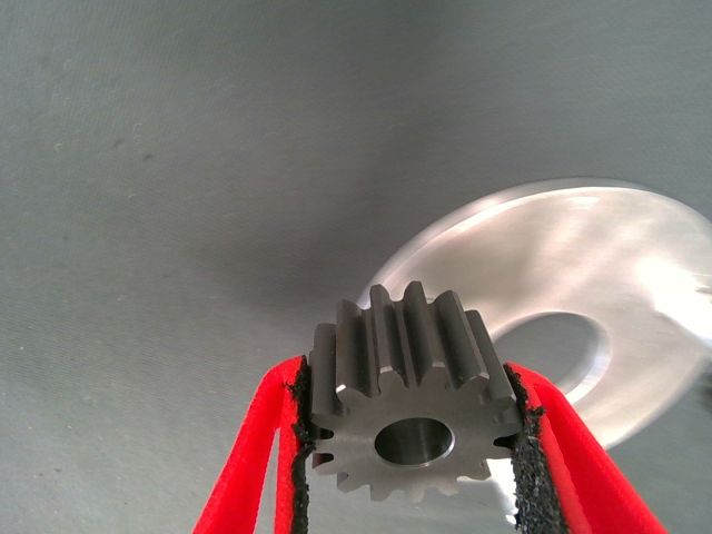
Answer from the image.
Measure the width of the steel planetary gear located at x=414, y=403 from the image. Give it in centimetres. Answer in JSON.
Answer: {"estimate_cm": 3.6}
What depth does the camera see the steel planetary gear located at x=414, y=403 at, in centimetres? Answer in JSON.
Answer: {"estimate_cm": 7.7}
